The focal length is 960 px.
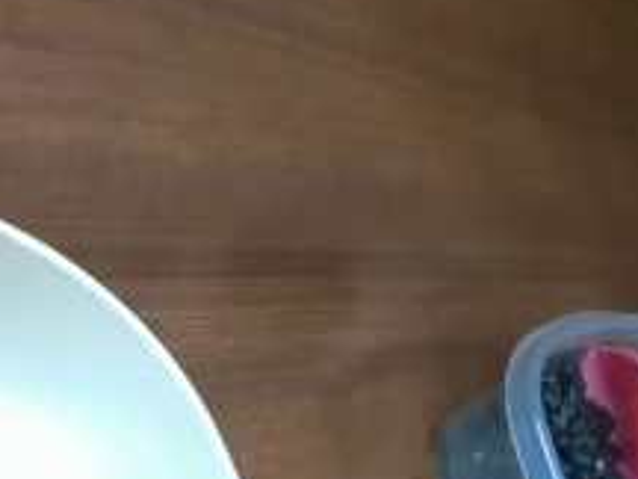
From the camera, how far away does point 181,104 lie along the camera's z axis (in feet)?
1.360

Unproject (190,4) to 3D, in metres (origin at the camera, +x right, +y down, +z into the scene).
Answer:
(-0.055, -0.102, 0.446)

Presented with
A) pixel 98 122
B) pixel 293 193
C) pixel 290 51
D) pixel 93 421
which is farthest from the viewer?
pixel 290 51

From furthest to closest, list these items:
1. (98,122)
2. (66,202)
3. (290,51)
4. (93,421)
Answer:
(290,51) > (98,122) > (66,202) > (93,421)

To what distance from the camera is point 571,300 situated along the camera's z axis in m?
0.551

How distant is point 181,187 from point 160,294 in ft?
0.166

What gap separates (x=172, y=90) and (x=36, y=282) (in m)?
0.209

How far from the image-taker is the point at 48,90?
374 millimetres

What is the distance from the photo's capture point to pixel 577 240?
1.915ft

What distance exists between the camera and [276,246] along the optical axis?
414 mm

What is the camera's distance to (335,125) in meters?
0.475

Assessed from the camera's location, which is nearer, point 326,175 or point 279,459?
point 279,459

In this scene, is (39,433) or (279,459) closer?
(39,433)

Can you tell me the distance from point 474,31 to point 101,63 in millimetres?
283

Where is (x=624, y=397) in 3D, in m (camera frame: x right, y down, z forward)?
(0.140, 0.072, 0.421)

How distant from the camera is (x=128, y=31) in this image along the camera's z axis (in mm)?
414

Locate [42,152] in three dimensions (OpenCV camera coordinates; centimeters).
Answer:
(-9.7, -3.0, 36.0)

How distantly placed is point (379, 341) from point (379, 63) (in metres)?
0.166

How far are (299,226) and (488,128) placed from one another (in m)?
0.186

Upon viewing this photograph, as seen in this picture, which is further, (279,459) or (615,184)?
(615,184)

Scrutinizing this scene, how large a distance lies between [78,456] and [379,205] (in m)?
0.252

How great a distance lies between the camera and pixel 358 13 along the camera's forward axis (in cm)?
52.9

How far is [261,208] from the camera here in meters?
0.419
